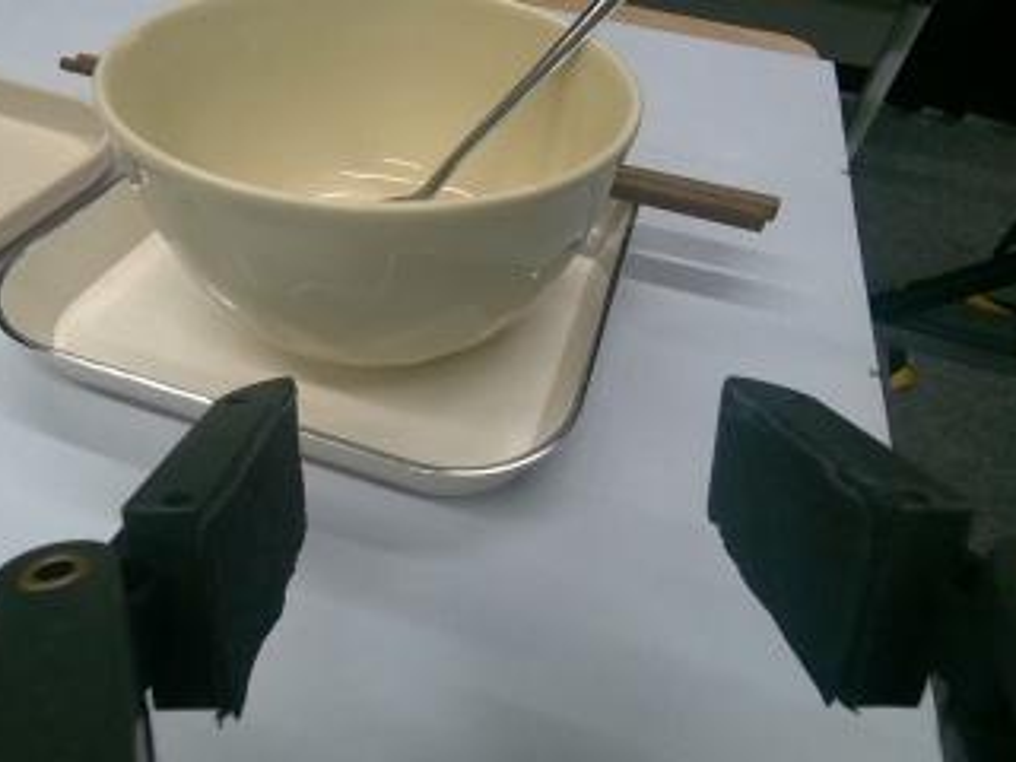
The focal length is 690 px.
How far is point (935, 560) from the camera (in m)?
0.063
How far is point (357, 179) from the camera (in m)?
0.216
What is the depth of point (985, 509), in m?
1.014
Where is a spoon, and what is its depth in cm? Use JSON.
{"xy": [579, 30], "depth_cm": 17.7}
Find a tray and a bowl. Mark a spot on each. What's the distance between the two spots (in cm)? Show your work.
Tray: pixel (439, 427), depth ≈ 17.5 cm
Bowl: pixel (287, 106), depth ≈ 20.2 cm
Gap in the image plane ≈ 10.3 cm
Depth gap = 20.2 − 17.5 = 2.7 cm
Straight-line distance = √(gap in the image plane² + depth gap²) = √(10.3² + 2.7²) = 10.6 cm
